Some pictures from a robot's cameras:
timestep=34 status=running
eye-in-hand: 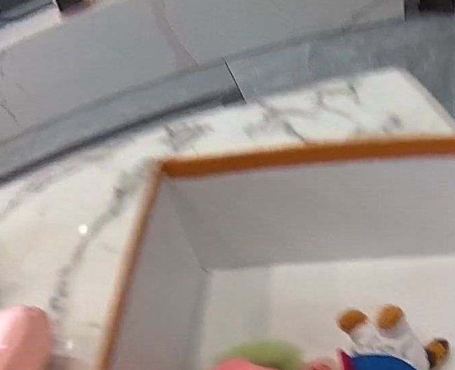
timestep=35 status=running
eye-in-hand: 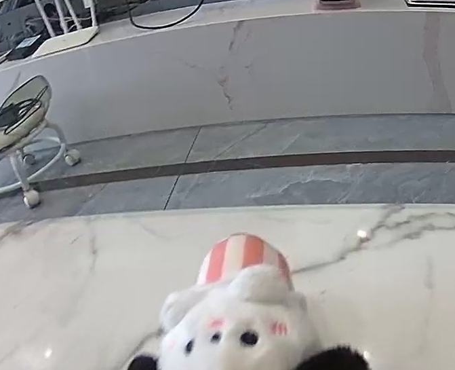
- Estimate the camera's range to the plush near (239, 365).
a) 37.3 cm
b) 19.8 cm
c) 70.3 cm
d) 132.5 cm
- b
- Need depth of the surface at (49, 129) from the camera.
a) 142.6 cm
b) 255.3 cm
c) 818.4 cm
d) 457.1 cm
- a
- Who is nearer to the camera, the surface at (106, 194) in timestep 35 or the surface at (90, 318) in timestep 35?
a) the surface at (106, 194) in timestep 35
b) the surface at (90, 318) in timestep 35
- b
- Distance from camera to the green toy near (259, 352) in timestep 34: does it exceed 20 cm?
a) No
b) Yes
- b
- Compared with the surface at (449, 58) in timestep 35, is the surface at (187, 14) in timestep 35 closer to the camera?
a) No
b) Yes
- a
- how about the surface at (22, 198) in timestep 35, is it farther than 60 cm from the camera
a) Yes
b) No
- a
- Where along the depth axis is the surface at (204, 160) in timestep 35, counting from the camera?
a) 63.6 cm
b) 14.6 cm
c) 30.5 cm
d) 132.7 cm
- d
